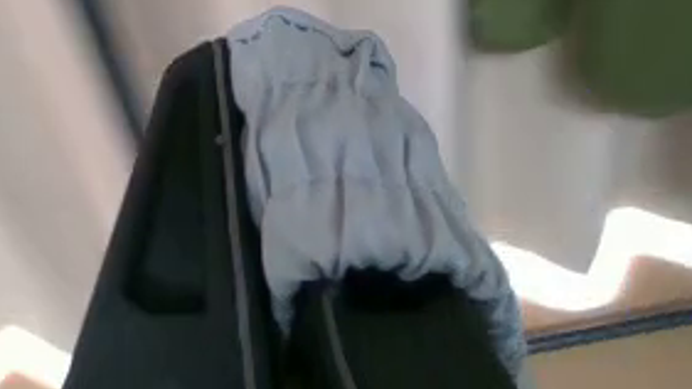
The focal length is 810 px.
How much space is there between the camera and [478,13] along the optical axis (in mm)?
693

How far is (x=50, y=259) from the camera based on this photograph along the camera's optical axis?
2.878 feet

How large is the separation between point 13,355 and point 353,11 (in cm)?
70.3

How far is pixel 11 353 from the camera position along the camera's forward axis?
1048 mm

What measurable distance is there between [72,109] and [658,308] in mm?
710

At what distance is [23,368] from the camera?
1.077 m

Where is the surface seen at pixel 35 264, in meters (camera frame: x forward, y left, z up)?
(0.872, 0.346, -0.081)

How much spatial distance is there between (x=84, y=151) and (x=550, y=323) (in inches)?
23.12

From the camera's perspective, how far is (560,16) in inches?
27.07

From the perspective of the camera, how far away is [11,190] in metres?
0.771

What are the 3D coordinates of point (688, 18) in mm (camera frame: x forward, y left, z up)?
(612, -237, 127)

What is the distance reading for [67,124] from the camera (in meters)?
0.734

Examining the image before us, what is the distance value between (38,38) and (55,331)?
1.591ft

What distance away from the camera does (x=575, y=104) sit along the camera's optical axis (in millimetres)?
808

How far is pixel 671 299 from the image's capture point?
40.74 inches

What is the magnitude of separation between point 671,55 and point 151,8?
1.315 ft

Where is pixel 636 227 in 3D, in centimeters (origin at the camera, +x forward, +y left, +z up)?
(101.3, -32.5, -3.3)

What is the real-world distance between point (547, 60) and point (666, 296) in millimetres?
402
